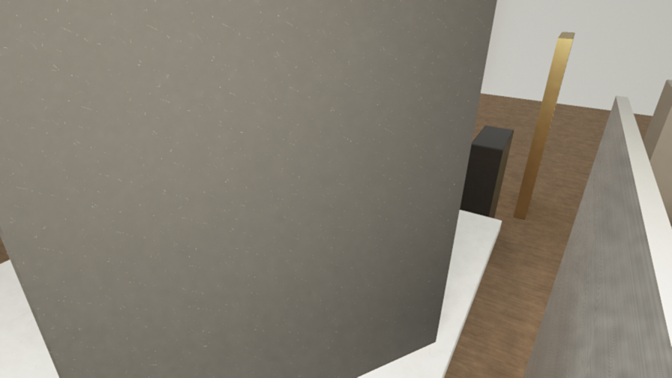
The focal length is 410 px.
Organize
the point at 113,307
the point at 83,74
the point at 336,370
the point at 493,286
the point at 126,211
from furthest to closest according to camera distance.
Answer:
the point at 493,286
the point at 336,370
the point at 113,307
the point at 126,211
the point at 83,74

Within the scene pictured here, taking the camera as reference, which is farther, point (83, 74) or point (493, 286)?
point (493, 286)

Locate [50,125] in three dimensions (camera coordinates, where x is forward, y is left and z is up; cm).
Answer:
(28.8, 20.1, 4.5)

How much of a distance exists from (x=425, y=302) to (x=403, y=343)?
7.3 centimetres

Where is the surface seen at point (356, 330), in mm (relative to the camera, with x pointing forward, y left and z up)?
(544, -27, -188)

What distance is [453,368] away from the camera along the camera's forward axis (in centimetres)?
133.0

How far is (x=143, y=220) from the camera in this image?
1.139ft

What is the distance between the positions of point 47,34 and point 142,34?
56mm

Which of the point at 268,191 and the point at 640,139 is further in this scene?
the point at 640,139

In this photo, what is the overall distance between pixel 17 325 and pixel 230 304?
483mm

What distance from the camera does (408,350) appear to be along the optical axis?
624 mm

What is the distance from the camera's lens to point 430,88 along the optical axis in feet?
1.427

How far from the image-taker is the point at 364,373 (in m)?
0.593

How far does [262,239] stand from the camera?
0.413m

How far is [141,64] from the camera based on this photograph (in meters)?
0.299

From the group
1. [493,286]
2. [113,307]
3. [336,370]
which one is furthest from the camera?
[493,286]

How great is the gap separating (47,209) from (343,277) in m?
0.303

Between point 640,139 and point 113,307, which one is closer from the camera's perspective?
point 113,307

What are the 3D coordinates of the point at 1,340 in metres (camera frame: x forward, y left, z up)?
(0.638, 0.520, -0.235)

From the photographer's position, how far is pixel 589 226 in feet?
2.215

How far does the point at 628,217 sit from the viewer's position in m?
0.428

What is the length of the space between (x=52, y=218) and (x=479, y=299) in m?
1.584

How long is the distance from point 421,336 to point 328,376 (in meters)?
0.160
